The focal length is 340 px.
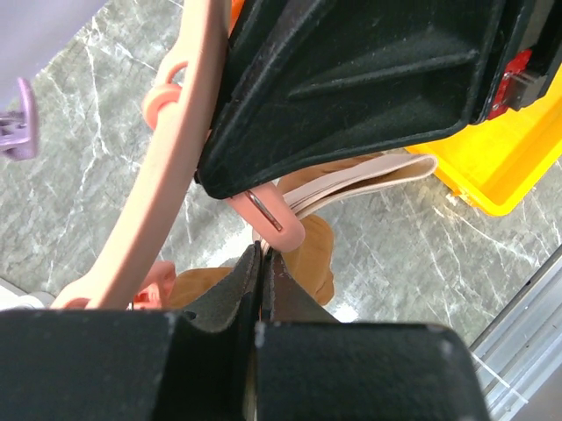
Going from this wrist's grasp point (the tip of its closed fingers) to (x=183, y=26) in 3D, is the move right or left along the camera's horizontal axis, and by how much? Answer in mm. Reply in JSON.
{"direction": "left", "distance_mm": 19}

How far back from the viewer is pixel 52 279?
0.475 meters

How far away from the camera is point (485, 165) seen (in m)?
0.462

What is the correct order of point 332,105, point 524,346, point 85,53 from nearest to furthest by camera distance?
point 332,105 < point 524,346 < point 85,53

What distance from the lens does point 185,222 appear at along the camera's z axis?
1.553ft

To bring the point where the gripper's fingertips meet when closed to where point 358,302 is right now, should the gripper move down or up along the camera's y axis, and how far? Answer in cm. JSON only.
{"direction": "down", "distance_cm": 10.2}

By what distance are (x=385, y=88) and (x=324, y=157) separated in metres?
0.026

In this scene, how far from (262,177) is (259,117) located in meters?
0.019

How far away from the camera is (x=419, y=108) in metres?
0.101

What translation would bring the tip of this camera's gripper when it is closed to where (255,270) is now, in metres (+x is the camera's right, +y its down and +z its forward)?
(-0.002, 0.001, -0.038)

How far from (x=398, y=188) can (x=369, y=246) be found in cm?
8.9

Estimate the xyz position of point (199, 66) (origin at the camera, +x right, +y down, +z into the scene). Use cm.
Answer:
(-1.9, -3.5, 8.2)

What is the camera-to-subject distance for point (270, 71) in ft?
0.261

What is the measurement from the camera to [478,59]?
84 mm

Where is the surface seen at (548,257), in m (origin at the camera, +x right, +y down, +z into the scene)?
(0.357, 0.060, 0.452)

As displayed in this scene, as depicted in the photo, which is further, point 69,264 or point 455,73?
point 69,264

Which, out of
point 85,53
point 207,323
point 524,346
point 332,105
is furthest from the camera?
point 85,53

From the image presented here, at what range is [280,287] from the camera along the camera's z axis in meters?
0.096

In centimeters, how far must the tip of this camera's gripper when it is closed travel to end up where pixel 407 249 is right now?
35.8

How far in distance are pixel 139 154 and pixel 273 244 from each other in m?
0.420

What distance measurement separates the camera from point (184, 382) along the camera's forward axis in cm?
4.1

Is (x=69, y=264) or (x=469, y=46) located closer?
(x=469, y=46)

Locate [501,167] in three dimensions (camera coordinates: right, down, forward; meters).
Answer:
(0.300, -0.061, 0.460)

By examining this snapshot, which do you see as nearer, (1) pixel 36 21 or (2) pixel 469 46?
(2) pixel 469 46

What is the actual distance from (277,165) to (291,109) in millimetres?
18

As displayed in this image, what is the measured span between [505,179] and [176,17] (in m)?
0.510

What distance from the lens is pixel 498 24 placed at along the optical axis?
0.080 meters
